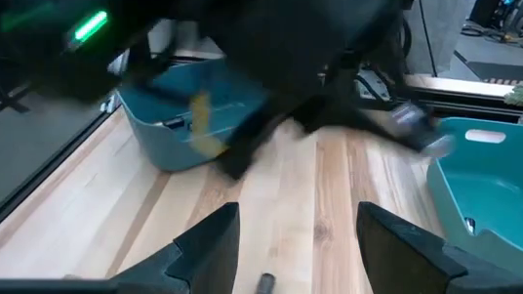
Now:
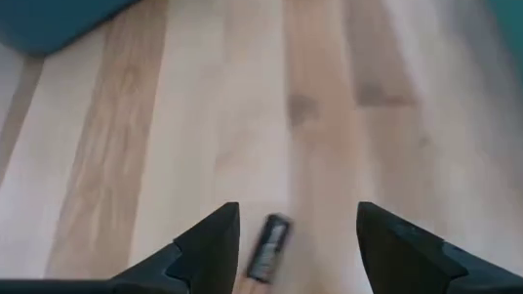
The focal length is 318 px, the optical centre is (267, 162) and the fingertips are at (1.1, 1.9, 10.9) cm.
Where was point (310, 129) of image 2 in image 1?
[327, 245]
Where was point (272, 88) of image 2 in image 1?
[306, 218]
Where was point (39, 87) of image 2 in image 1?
[165, 189]
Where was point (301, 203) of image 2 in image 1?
[318, 284]
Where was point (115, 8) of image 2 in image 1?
[217, 156]
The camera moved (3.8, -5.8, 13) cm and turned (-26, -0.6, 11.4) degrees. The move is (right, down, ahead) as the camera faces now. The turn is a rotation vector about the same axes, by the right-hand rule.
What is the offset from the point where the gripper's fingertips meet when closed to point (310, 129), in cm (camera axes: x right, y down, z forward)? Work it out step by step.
Same point in image 1: (327, 245)
Lens distortion: small
With the camera's turn undone = (327, 245) rotated by (26, 0.6, -11.4) degrees = (331, 85)
Parallax in y = 85 − 129 = -44 px
Pixels from centre = 85 − 162 = -77 px
Depth = (focal length × move down − pixels from centre × move ahead) / parallax = (318 × (-5.8) − (-77) × 13) / (-44) = (-1844.4 − (-1001)) / (-44) = -843.4 / (-44) = 19.2 cm
Right of the camera = (x − centre x) × depth / focal length = (310 − 267) × 19.2 / 318 = 2.6 cm
Down from the camera = (y − centre y) × depth / focal length = (129 − 162) × 19.2 / 318 = -2.0 cm
Offset = (right, down, depth) − fingertips = (2.6, -2.0, 19.2) − (1.1, 1.9, 10.9) = (1.5, -3.9, 8.3) cm
Would the fingertips close on that exact spot? no
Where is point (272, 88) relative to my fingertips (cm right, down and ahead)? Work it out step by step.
Same point in image 1: (306, 218)
Lens distortion: small
With the camera's turn undone = (306, 218) rotated by (26, 0.6, -11.4) degrees = (306, 62)
Parallax in x = 306 − 272 = 34 px
Pixels from centre = 306 − 267 = 39 px
Depth = (focal length × move right − pixels from centre × move ahead) / parallax = (318 × 3.8 − 39 × 13) / 34 = (1208.4 − 507) / 34 = 701.4 / 34 = 20.6 cm
Right of the camera = (x − centre x) × depth / focal length = (272 − 267) × 20.6 / 318 = 0.3 cm
Down from the camera = (y − centre y) × depth / focal length = (88 − 162) × 20.6 / 318 = -4.8 cm
Offset = (right, down, depth) − fingertips = (0.3, -4.8, 20.6) − (1.1, 1.9, 10.9) = (-0.8, -6.7, 9.7) cm
Would the fingertips close on that exact spot? no
